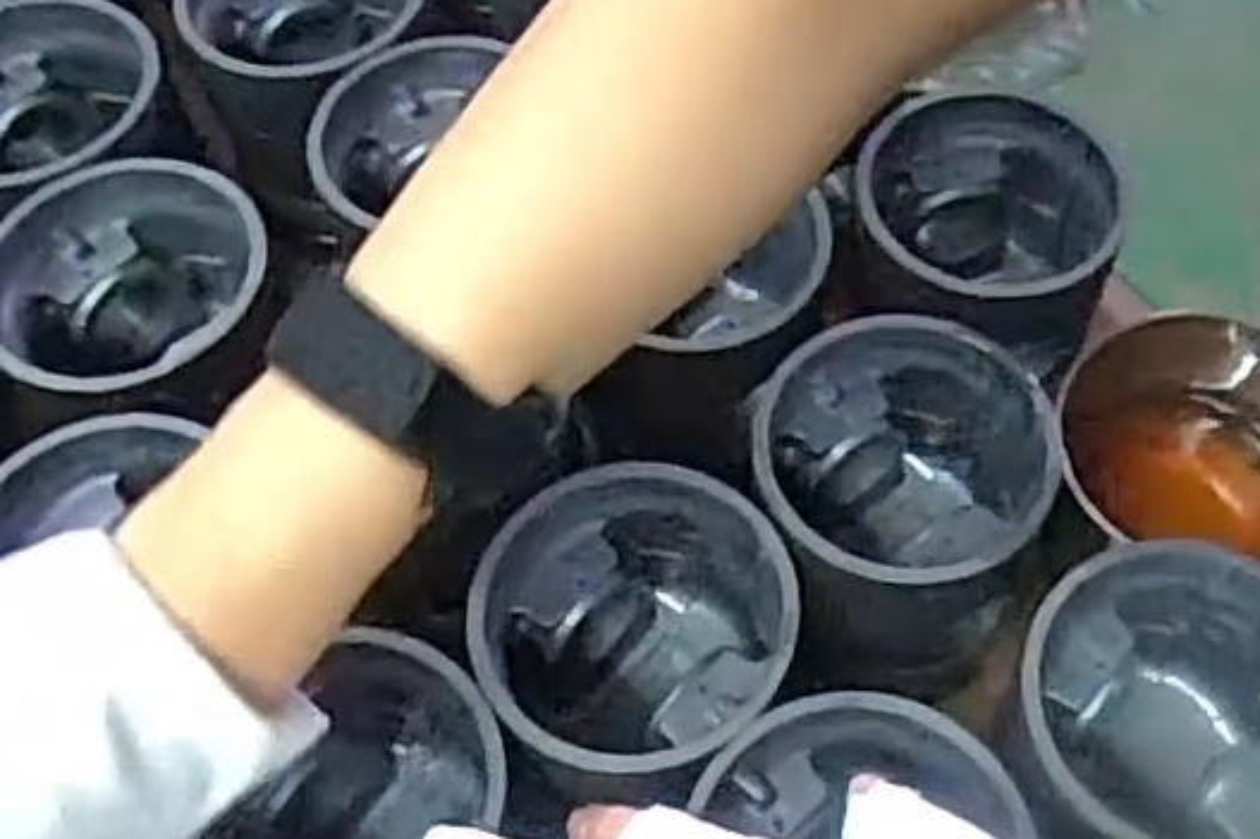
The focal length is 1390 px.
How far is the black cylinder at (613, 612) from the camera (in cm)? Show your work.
Edges: (631, 462), (631, 802)
Physical span ≈ 10.1 cm
Apparent span = 802 − 462 = 340 px
Depth = focal length × physical span / apparent span = 1390 × 10.1 / 340 = 41.3 cm
